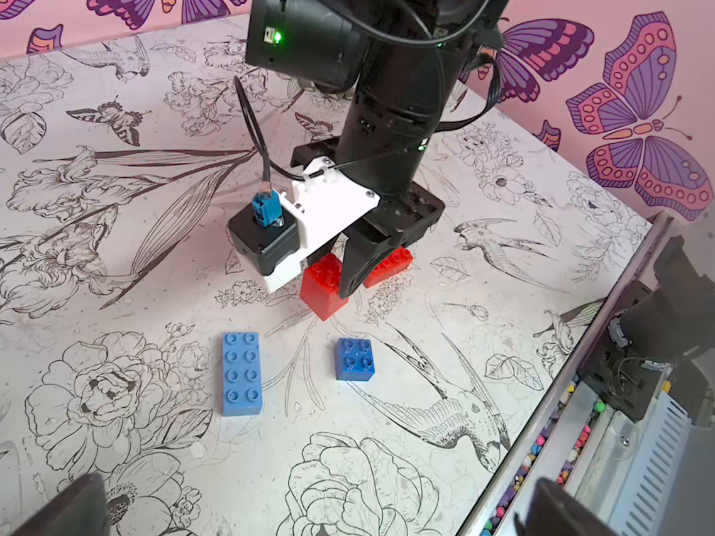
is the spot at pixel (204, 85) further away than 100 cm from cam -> no
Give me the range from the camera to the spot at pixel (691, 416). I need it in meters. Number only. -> 0.500
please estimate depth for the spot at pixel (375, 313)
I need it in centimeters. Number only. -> 45.1
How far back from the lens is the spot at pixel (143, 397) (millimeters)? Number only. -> 333
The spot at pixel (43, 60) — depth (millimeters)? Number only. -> 510
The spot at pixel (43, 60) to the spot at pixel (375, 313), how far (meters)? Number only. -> 0.524
